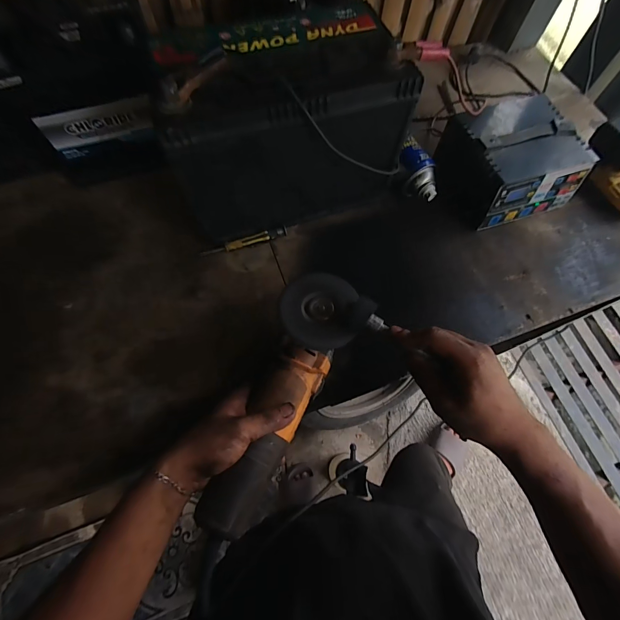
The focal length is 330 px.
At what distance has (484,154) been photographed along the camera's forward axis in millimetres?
484

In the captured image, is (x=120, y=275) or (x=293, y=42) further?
(x=120, y=275)

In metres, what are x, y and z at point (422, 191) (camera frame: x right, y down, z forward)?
(0.179, -0.188, 0.529)

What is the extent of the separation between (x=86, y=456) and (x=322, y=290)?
34.2cm

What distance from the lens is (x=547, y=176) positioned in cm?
48.2

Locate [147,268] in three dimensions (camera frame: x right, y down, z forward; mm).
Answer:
(-244, -62, 496)

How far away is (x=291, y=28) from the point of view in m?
0.403

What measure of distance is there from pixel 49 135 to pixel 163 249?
220 mm

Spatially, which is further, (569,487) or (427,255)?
(427,255)

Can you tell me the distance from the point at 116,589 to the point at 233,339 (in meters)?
0.268

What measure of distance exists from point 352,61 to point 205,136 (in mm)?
189

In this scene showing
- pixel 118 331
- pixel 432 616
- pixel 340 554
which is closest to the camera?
pixel 432 616

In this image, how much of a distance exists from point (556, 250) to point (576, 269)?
0.041 metres

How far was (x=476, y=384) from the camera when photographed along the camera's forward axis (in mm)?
293

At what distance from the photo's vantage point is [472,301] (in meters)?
0.496

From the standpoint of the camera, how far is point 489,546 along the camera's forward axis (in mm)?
1128

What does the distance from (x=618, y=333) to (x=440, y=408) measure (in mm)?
1463

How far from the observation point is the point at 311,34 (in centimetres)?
40.3

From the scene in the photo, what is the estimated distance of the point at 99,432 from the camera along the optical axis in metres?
0.406

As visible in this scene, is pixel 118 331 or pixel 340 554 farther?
pixel 118 331

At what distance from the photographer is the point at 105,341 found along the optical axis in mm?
453

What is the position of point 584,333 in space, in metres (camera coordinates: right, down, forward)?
(1.076, 0.094, 1.302)

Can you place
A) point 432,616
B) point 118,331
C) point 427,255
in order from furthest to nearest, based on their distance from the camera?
point 427,255 → point 118,331 → point 432,616
